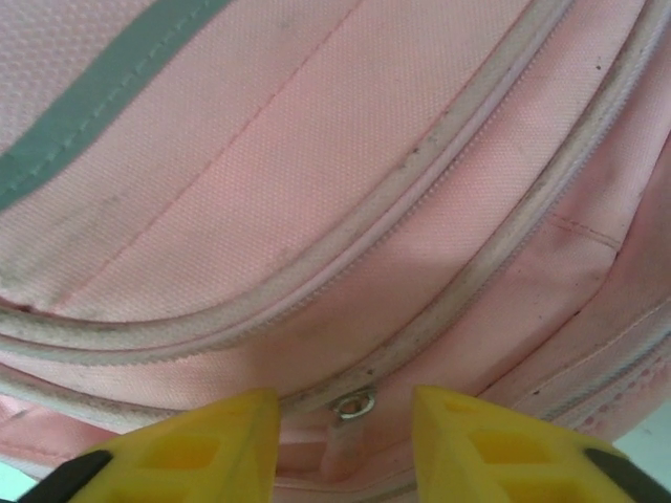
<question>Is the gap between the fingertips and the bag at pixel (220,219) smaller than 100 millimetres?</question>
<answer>yes</answer>
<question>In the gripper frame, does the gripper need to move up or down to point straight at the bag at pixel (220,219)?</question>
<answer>up</answer>
